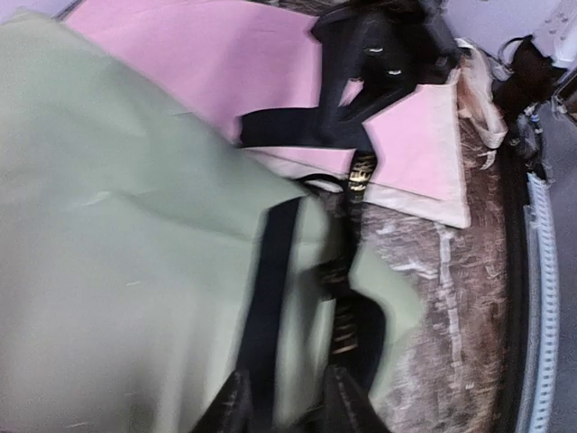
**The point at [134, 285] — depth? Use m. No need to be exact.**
0.15 m or so.

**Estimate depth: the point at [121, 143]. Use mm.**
Close to 190 mm.

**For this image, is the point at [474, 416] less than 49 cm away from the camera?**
yep

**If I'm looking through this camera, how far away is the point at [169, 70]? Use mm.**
I'd say 305 mm.

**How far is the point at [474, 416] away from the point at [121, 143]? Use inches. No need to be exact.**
Looks like 16 in.

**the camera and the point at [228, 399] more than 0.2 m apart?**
nope

